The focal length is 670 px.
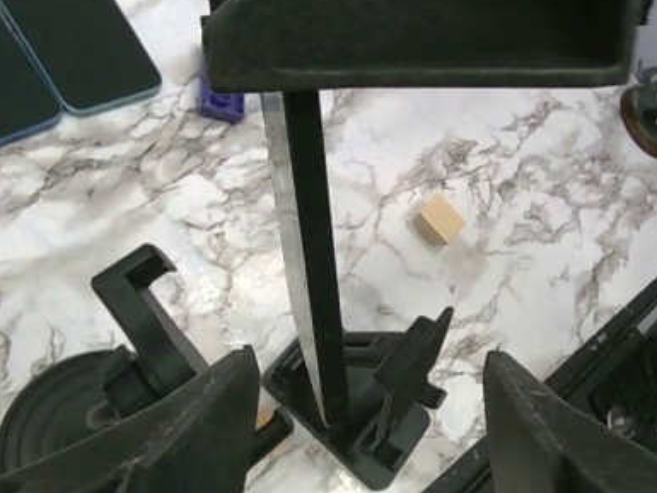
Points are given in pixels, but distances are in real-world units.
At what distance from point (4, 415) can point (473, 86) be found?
13.54 inches

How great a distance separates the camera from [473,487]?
1.577ft

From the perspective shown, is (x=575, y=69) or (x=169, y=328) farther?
(x=169, y=328)

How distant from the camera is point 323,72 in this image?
0.129 m

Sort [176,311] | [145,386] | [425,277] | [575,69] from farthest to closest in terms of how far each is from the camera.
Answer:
[425,277]
[176,311]
[145,386]
[575,69]

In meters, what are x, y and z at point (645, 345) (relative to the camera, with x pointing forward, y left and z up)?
(0.595, -0.297, -0.092)

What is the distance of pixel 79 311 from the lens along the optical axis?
414mm

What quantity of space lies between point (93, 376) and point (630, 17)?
0.353 meters

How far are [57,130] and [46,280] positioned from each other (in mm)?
102

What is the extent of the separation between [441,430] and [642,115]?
1.509 feet

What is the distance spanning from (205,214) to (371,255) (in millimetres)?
129

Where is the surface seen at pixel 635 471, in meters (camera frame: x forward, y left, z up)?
(0.076, -0.037, -0.027)

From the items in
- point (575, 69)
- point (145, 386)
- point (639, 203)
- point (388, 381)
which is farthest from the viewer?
point (639, 203)

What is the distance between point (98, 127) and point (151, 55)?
0.074 meters

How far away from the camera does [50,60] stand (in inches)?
18.00

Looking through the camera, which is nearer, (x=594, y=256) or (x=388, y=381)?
(x=388, y=381)

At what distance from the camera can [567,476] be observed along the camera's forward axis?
0.251 ft

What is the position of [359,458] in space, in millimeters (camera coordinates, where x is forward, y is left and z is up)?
(443, -21, -142)

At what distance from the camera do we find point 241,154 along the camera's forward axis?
0.502m

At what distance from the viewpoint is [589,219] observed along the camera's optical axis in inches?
25.35

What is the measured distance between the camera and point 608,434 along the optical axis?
9.1cm

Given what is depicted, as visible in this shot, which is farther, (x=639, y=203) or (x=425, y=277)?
(x=639, y=203)

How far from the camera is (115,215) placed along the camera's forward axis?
0.445 meters
